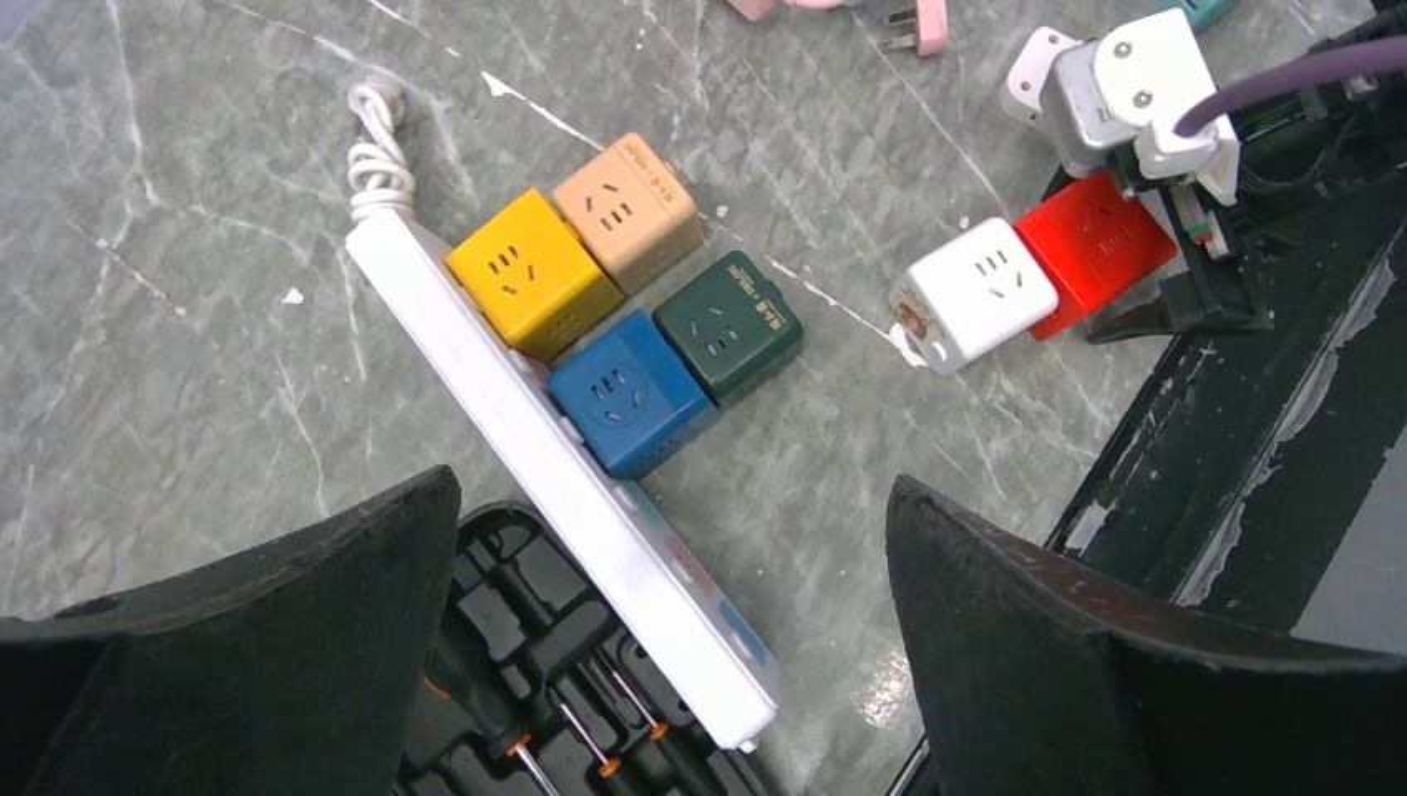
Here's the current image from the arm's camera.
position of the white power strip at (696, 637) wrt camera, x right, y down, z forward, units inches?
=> (-0.1, 4.0, 12.1)
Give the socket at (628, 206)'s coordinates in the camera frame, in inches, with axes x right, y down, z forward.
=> (-1.5, -3.9, 14.3)
